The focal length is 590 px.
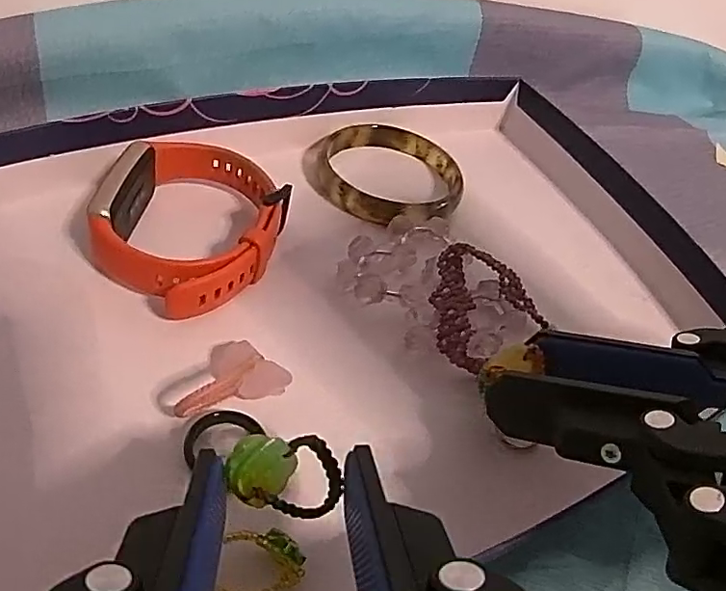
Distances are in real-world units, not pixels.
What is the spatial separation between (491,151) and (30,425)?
0.235m

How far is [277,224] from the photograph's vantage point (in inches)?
7.71

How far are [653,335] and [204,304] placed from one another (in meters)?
0.172

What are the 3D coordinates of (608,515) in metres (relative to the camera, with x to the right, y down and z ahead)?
(0.076, 0.065, 0.161)

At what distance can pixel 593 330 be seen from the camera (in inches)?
8.37

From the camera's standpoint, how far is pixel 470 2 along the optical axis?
1.088 ft

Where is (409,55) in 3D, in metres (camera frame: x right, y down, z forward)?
(0.030, -0.140, 0.327)

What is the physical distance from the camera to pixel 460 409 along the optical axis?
17.6cm

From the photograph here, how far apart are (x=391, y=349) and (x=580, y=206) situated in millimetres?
137

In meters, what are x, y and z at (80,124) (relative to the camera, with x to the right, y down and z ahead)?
(-0.103, -0.065, 0.195)

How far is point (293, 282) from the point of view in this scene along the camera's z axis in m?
0.196

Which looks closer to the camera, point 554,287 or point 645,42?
point 554,287

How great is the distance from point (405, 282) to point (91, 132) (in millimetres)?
127

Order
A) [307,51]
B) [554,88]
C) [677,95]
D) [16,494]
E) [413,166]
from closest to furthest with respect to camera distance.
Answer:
[16,494] < [413,166] < [307,51] < [554,88] < [677,95]

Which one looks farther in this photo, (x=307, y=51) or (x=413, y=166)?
(x=307, y=51)

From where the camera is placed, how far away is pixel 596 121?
332 millimetres

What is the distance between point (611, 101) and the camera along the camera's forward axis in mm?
429

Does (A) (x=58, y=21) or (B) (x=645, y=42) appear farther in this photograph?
(B) (x=645, y=42)

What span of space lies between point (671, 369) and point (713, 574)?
2.55 inches

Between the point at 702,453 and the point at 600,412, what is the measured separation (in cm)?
3.3

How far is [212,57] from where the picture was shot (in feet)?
0.901

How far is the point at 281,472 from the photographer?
11.9 centimetres

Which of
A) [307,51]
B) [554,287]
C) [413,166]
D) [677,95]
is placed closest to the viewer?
[554,287]
